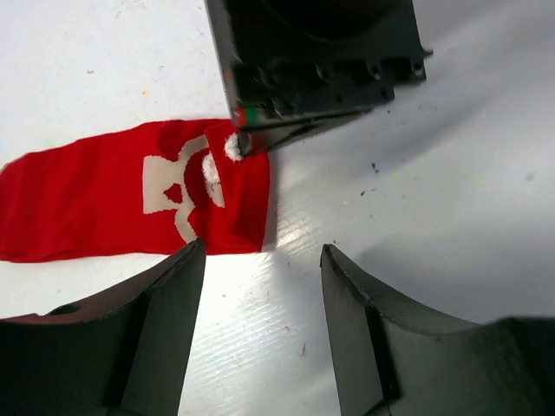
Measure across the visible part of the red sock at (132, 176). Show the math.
True size ≈ 7.9 cm
Edge pixels: (131, 129), (136, 251)
Size in pixels = √((136 - 131)² + (251 - 129)²) = 122 px
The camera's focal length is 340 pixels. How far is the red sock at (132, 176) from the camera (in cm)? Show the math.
Distance = focal length × true size / size in pixels = 340 × 7.9 / 122 = 22.0 cm
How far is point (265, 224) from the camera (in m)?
0.200
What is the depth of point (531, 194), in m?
0.166
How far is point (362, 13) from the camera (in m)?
0.098
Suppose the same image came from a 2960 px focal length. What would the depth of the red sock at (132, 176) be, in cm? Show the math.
Distance = focal length × true size / size in pixels = 2960 × 7.9 / 122 = 191.7 cm
